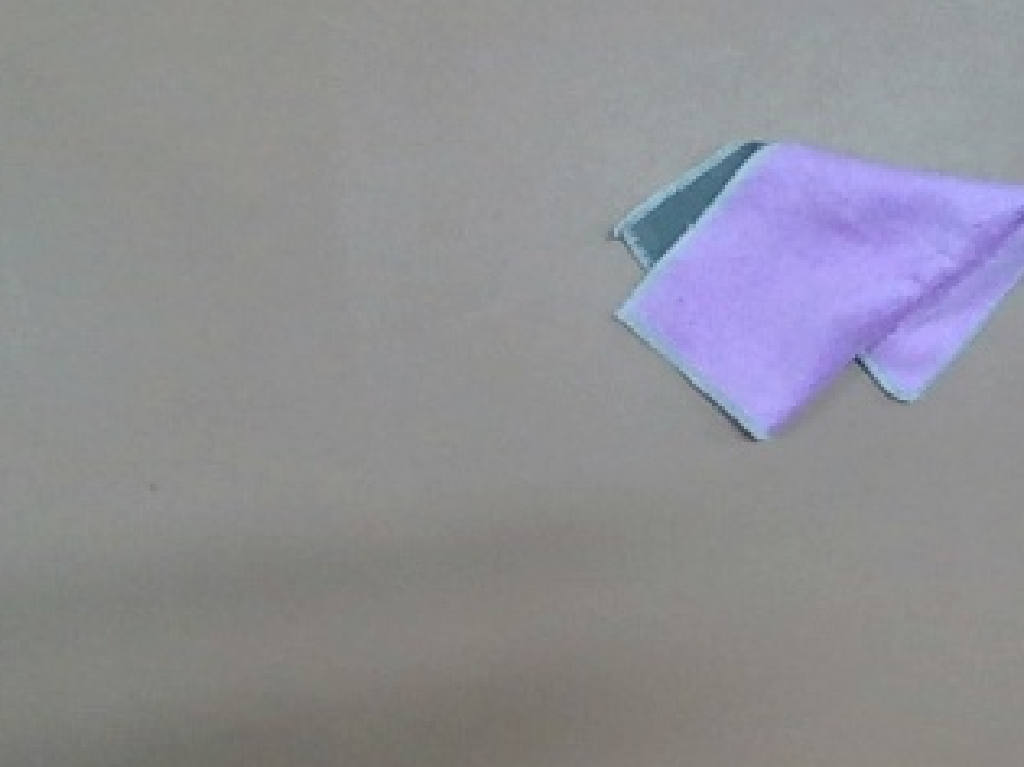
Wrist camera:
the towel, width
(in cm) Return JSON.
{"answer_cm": 17.3}
